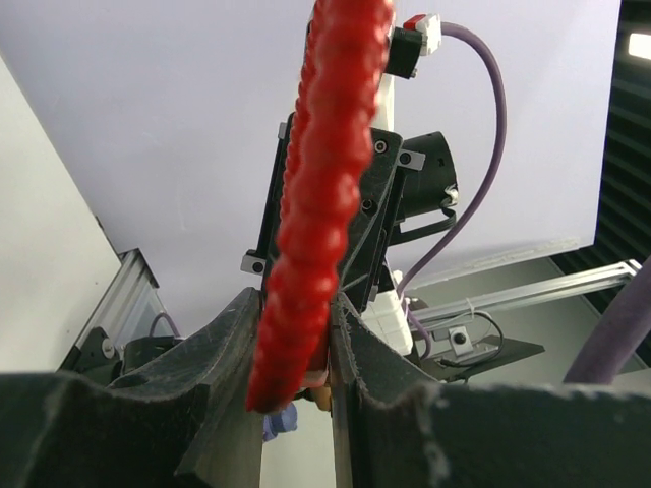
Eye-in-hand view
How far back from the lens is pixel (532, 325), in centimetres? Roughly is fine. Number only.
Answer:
311
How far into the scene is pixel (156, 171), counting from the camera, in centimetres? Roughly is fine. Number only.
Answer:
76
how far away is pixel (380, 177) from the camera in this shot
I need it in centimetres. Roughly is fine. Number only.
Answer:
22
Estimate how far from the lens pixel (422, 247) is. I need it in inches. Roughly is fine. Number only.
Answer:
37
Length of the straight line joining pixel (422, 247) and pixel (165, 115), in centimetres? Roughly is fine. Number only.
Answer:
57
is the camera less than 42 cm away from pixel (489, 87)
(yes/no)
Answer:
no
